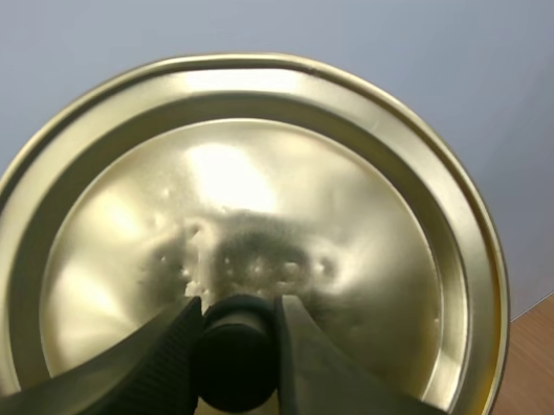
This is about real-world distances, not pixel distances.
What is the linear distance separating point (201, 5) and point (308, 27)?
7.3 centimetres

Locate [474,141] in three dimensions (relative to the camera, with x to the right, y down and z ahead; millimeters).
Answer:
(187, -62, 380)

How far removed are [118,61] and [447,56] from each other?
0.249 meters

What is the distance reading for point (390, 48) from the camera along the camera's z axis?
307 millimetres

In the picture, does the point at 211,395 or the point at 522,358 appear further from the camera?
the point at 522,358

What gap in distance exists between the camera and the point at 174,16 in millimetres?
253

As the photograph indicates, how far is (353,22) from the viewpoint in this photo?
289 mm

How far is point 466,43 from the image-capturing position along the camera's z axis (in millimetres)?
326

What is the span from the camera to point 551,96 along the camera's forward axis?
0.386 meters

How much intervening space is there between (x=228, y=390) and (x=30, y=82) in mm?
229

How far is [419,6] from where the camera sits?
11.77 inches

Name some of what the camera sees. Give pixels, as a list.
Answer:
- lid (234, 191)

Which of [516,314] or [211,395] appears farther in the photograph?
[516,314]

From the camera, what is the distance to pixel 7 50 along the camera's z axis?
236 millimetres

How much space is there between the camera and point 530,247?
19.68 inches

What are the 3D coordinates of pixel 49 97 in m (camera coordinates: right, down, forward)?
(-0.141, -0.068, 0.253)

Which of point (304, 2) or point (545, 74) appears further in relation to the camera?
point (545, 74)

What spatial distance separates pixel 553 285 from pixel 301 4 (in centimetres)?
54.3
